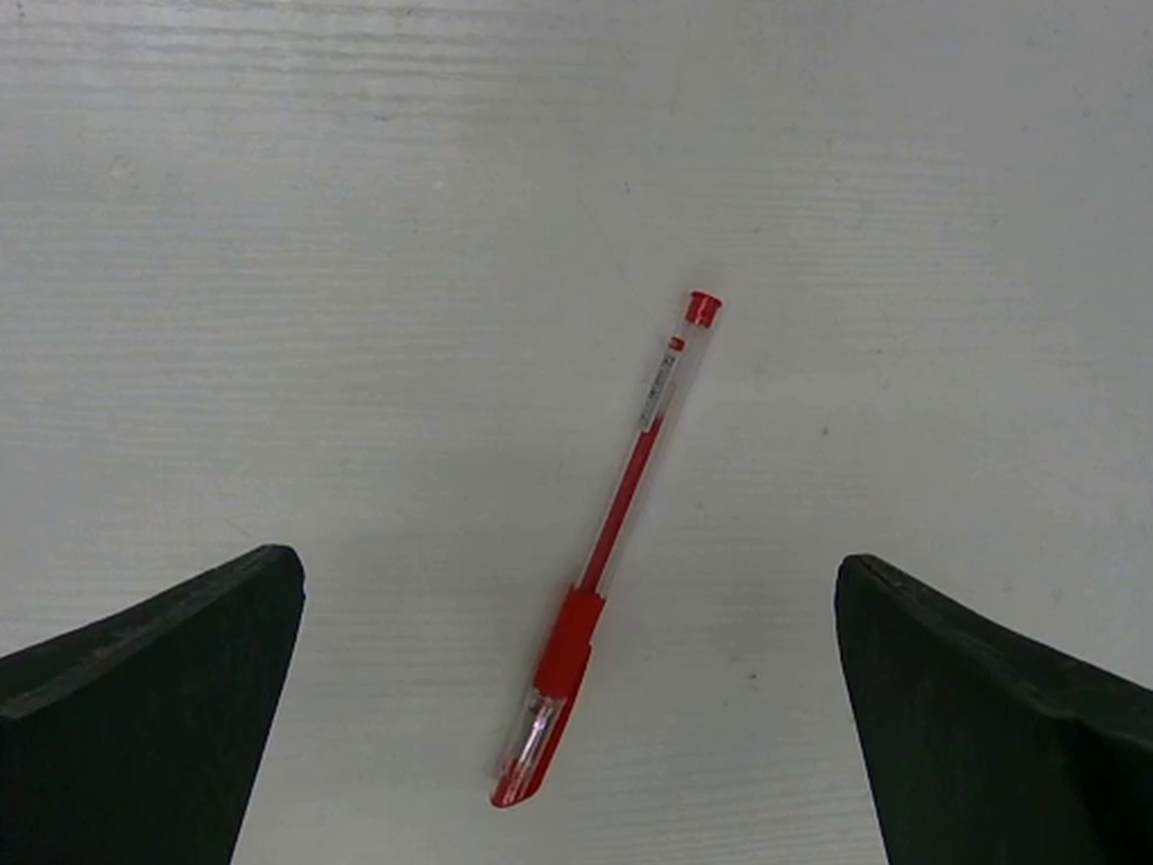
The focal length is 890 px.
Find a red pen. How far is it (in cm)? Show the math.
Pixel: (551, 696)
Opposite edges: (508, 806), (706, 295)
Apparent size = √((706 - 508)² + (806 - 295)²) = 548 px
Actual size ≈ 14.8 cm
Distance = focal length · actual size / apparent size = 890 · 14.8 / 548 = 24.0 cm
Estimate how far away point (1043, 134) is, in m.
0.228
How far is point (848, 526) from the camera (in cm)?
24.6
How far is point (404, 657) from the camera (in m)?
0.236
